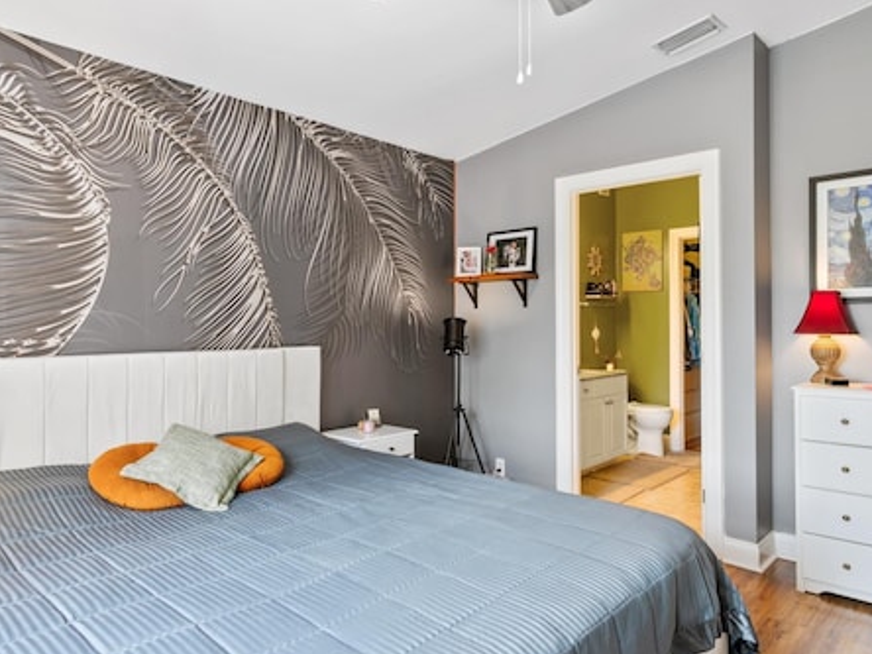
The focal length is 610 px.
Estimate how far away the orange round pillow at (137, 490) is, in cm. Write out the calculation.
Endpoints: (88, 466), (183, 505)
True span ≈ 35.9 cm
Span in the image = √((183 − 88)² + (505 − 466)²) = 103 px
Distance from the camera = focal length × true span ÷ span in the image = 610 × 35.9 ÷ 103 = 212.6 cm
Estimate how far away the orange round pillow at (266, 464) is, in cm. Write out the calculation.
Endpoints: (220, 436), (283, 474)
True span ≈ 29.6 cm
Span in the image = √((283 − 220)² + (474 − 436)²) = 74 px
Distance from the camera = focal length × true span ÷ span in the image = 610 × 29.6 ÷ 74 = 244.0 cm
